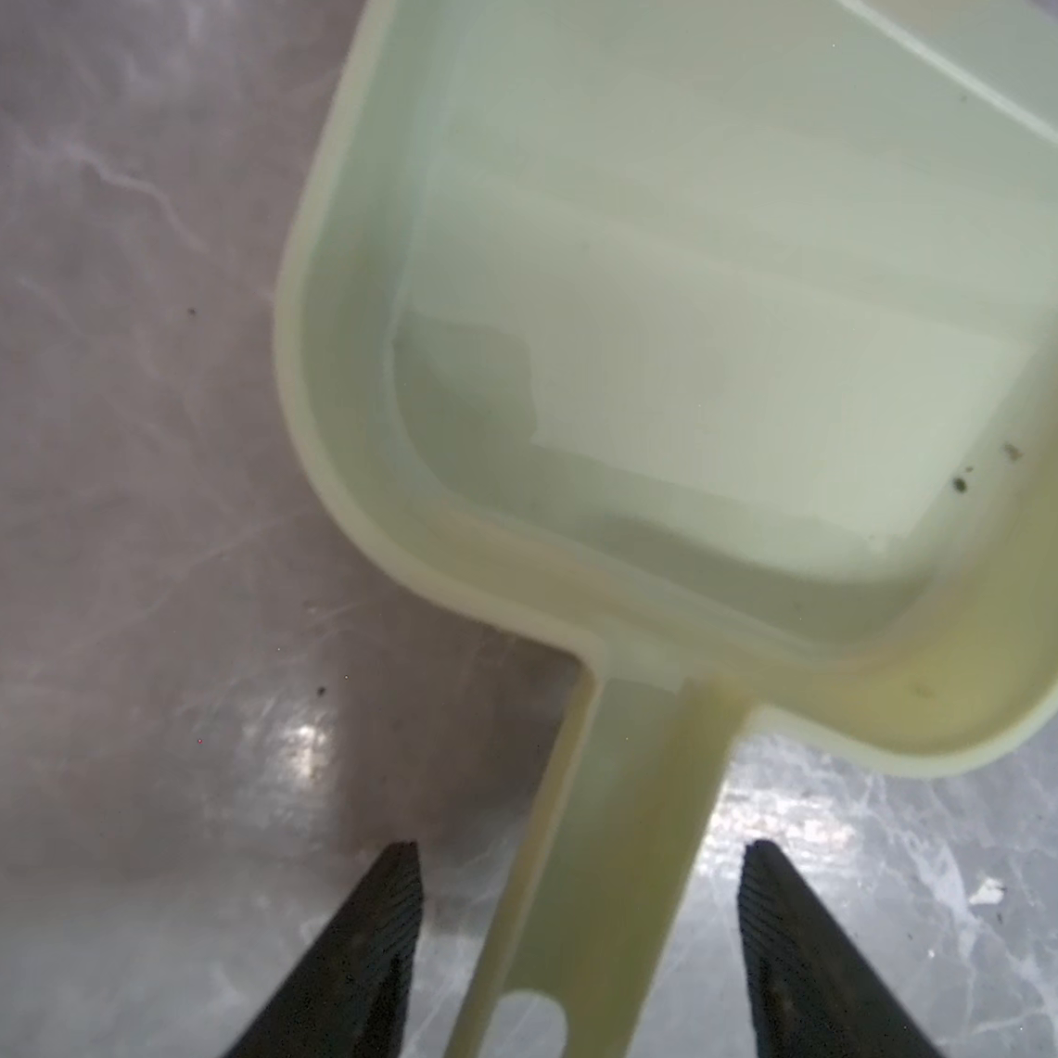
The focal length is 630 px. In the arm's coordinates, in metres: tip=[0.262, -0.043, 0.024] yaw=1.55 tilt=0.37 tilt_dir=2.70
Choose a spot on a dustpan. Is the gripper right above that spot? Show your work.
Dustpan: pixel (727, 364)
Spot straight below the gripper: (576, 883)
Offset right in the picture: about 0.027 m
Offset up in the picture: about 0.074 m
Picture right, in the arm's axes = (cos(yaw), sin(yaw)) = (cos(1.55), sin(1.55)) = (0.021, 1.000)
Picture up, in the arm's axes = (-sin(yaw), cos(yaw)) = (-1.000, 0.021)
Move = offset right * picture right + offset up * picture up = 0.027 * (0.021, 1.000) + 0.074 * (-1.000, 0.021) = (-0.073, 0.029) m
New position = tip + move = (0.262, -0.043) + (-0.073, 0.029) = (0.189, -0.014) m
Distance to move = sqrt((-0.073)^2 + 0.029^2) = 0.079 m
Lined up (within 0.02 m)? 0.079 >= 0.02, so no
